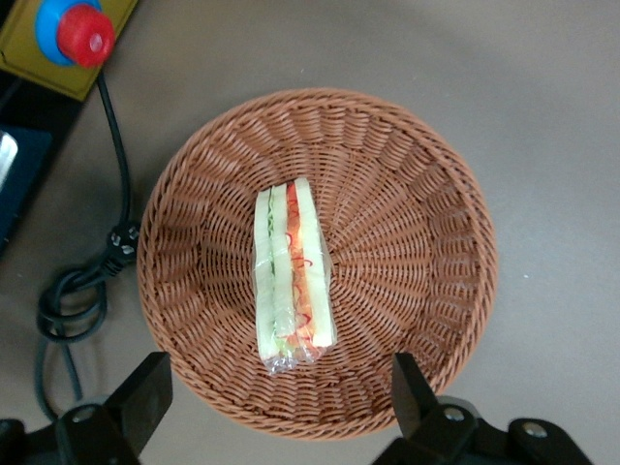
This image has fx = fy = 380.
[request] Move the end effector until it points at the basket at column 408, row 193 — how far in each direction, sideways and vertical?
[reply] right by 0.099m and up by 0.062m
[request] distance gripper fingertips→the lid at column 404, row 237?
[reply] lid not found
